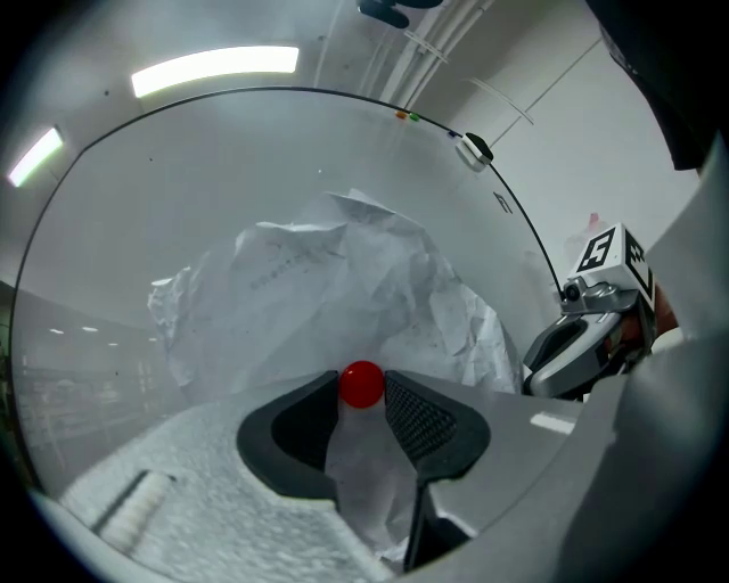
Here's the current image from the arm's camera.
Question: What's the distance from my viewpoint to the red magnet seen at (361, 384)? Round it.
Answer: About 10 centimetres

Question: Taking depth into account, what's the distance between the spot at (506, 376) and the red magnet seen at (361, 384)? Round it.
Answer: About 14 centimetres

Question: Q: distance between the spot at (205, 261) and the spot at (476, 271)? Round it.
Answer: About 26 centimetres

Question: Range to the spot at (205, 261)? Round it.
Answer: About 10 centimetres

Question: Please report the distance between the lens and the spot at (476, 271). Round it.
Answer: About 18 centimetres

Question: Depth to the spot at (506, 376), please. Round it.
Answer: About 13 centimetres

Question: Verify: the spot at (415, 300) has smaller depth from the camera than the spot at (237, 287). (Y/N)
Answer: N

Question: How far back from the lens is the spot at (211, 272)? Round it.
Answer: About 10 centimetres

